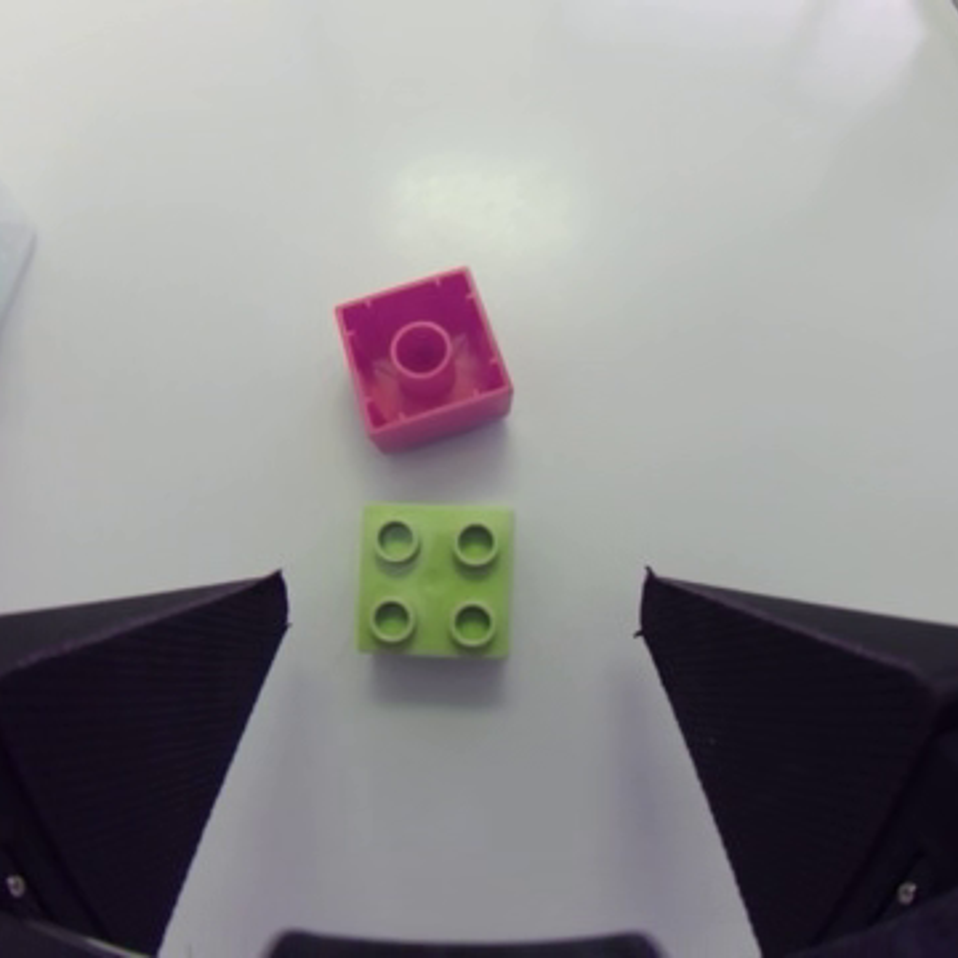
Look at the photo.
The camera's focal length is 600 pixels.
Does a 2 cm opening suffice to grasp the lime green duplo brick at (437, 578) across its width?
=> nope
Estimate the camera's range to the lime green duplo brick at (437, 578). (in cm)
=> The camera is 12.0 cm from the lime green duplo brick at (437, 578).
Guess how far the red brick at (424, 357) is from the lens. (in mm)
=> 135 mm.
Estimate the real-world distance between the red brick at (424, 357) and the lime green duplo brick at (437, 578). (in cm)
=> Close to 4.9 cm.
